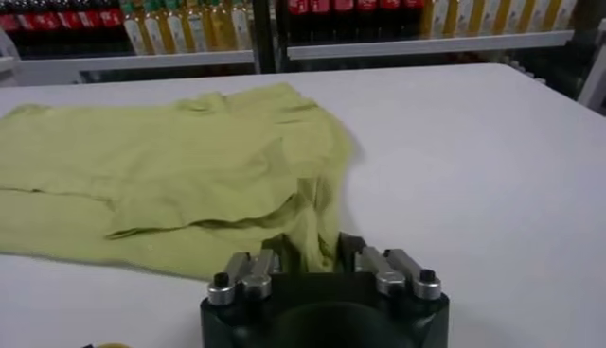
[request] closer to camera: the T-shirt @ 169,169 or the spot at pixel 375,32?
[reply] The T-shirt @ 169,169
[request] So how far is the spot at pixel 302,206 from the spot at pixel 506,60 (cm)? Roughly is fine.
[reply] 127 centimetres
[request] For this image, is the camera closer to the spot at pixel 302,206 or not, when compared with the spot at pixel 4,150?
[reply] Yep
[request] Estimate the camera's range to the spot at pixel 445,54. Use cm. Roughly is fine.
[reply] 117 centimetres
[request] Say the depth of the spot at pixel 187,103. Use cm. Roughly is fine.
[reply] 47 centimetres
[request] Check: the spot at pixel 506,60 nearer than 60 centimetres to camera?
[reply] Nope
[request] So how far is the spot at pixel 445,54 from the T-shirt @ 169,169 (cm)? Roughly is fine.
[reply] 116 centimetres
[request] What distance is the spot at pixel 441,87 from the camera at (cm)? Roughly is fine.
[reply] 49 centimetres
